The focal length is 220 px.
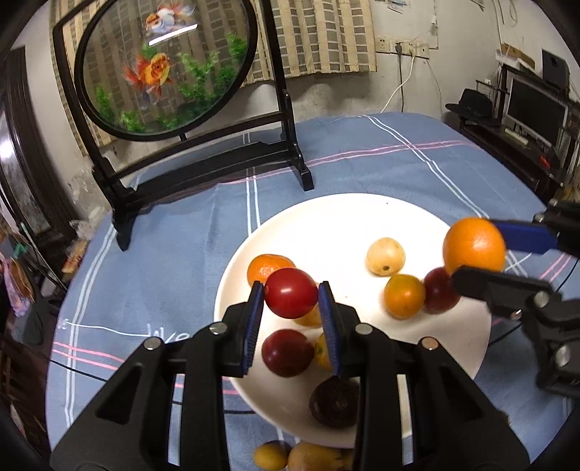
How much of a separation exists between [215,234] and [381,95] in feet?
3.33

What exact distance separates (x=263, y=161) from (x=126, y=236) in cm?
27.9

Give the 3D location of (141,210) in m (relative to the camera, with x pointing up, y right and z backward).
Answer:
(0.038, -0.299, -0.376)

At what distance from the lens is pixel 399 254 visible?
18.8cm

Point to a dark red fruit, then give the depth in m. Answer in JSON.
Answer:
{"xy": [286, 352], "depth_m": 0.139}

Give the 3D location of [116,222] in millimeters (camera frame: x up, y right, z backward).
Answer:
(13, -303, -304)

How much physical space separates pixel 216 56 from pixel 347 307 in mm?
341

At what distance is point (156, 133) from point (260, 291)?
12.52 inches

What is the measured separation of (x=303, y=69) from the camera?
0.72 metres

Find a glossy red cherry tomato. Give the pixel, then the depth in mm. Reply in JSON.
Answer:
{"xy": [290, 291], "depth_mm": 112}

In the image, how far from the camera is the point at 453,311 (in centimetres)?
15.9

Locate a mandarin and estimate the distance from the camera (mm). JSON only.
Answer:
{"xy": [261, 266], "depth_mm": 188}

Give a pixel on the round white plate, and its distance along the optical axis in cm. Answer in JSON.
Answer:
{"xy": [326, 217], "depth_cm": 25.4}

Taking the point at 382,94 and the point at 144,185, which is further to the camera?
the point at 382,94

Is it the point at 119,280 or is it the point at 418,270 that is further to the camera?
the point at 119,280

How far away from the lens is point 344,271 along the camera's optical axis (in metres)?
0.22

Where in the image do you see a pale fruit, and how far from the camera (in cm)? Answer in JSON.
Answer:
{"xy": [385, 256], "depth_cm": 19.0}

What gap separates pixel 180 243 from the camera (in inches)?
11.35

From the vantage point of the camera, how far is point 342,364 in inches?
2.57

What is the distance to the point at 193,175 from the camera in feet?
1.15

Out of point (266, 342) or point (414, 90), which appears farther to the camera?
point (414, 90)

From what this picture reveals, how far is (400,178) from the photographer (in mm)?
307
